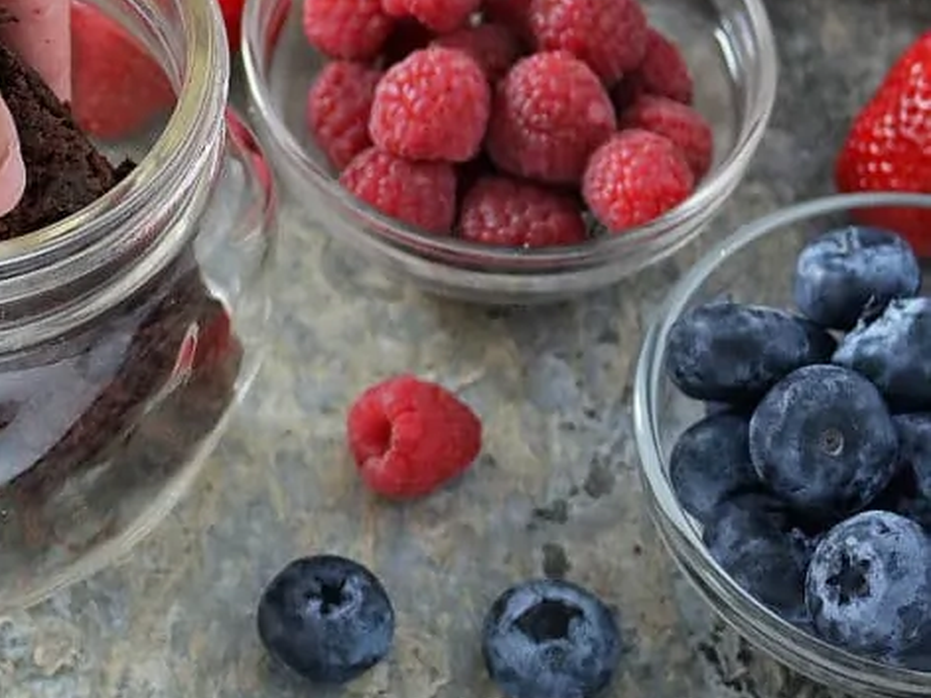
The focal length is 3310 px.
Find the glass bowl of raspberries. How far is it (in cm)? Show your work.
Pixel: (507, 71)
Edges: (245, 32), (770, 113)
Size in the image = √((770 - 245)² + (113 - 32)²) = 531 px
Actual size ≈ 8.3 cm
Depth = focal length · actual size / size in the image = 3310 · 8.3 / 531 = 51.7 cm
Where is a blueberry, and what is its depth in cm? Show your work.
Pixel: (740, 349)
Edges: (665, 357), (833, 340)
Size in the image = √((833 - 665)² + (357 - 340)²) = 169 px
Actual size ≈ 2.4 cm
Depth = focal length · actual size / size in the image = 3310 · 2.4 / 169 = 47.0 cm
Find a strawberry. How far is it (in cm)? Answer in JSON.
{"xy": [113, 52], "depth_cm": 48.3}
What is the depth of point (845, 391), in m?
0.461
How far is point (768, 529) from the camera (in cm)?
46.6
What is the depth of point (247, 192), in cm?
47.9
